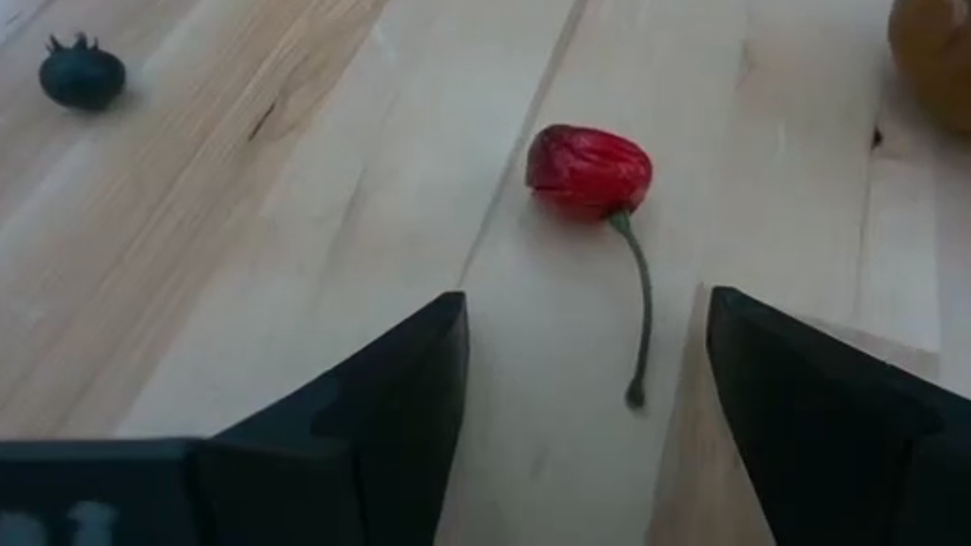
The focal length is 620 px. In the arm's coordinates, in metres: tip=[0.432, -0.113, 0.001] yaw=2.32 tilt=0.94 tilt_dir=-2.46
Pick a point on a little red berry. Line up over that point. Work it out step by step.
Little red berry: pixel (590, 169)
Where the gripper would land: (580, 329)
Error right in the picture: about 0.000 m
Error up in the picture: about 0.023 m
Picture right, in the arm's axes = (cos(yaw), sin(yaw)) = (cos(2.32), sin(2.32)) = (-0.681, 0.732)
Picture up, in the arm's axes = (-sin(yaw), cos(yaw)) = (-0.732, -0.681)
Move = error right * picture right + error up * picture up = 0.000 * (-0.681, 0.732) + 0.023 * (-0.732, -0.681) = (-0.017, -0.016) m
New position = tip + move = (0.432, -0.113) + (-0.017, -0.016) = (0.415, -0.129) m
Distance to move = sqrt((-0.017)^2 + (-0.016)^2) = 0.023 m
Lined up before the move (within 0.02 m)? 0.023 >= 0.02, so no
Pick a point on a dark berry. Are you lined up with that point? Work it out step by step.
Dark berry: pixel (84, 72)
Where the gripper would land: (580, 329)
Error right in the picture: about -0.103 m
Error up in the picture: about 0.049 m
Picture right, in the arm's axes = (cos(yaw), sin(yaw)) = (cos(2.32), sin(2.32)) = (-0.681, 0.732)
Picture up, in the arm's axes = (-sin(yaw), cos(yaw)) = (-0.732, -0.681)
Move = error right * picture right + error up * picture up = -0.103 * (-0.681, 0.732) + 0.049 * (-0.732, -0.681) = (0.034, -0.109) m
New position = tip + move = (0.432, -0.113) + (0.034, -0.109) = (0.466, -0.222) m
Distance to move = sqrt(0.034^2 + (-0.109)^2) = 0.114 m
Lined up (within 0.02 m)? 0.114 >= 0.02, so no
